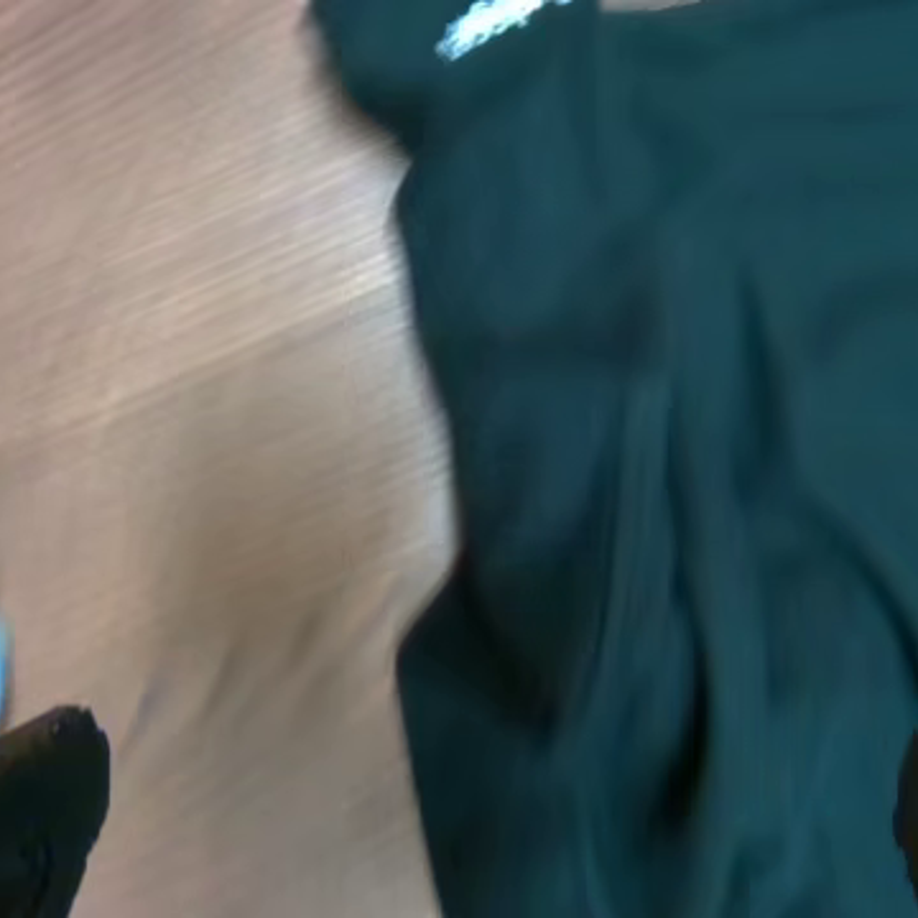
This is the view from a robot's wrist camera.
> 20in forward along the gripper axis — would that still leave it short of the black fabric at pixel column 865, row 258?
no
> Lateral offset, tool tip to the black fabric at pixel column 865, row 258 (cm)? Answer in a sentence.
To line the gripper up with the black fabric at pixel column 865, row 258, it needs to move 12.7cm to the right.
